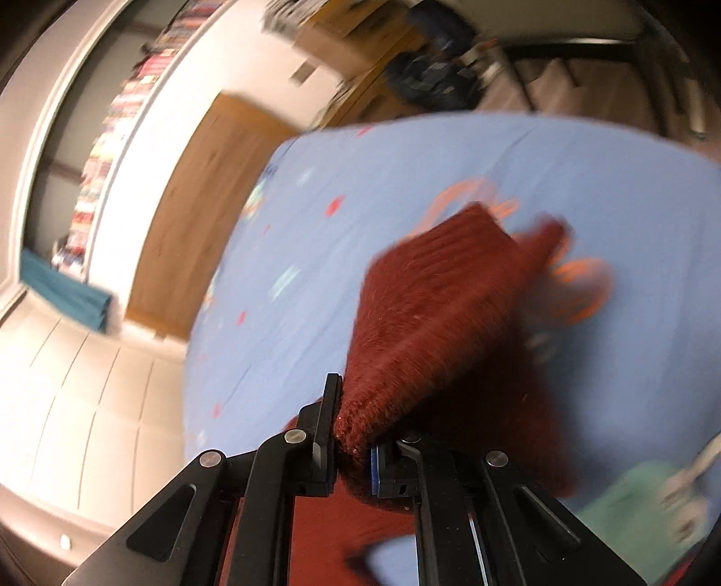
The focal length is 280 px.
Input: Give me the range from the camera to the spot at column 325, row 245.
A) 191.0 cm
B) 94.5 cm
C) 46.7 cm
Output: C) 46.7 cm
Input: distance from camera to the spot at column 401, row 77?
A) 98.2 cm
B) 190.8 cm
Output: A) 98.2 cm
Input: What's the camera's distance to the spot at column 264, row 327?
A) 56.1 cm
B) 218.8 cm
C) 110.8 cm
D) 28.4 cm
Output: A) 56.1 cm
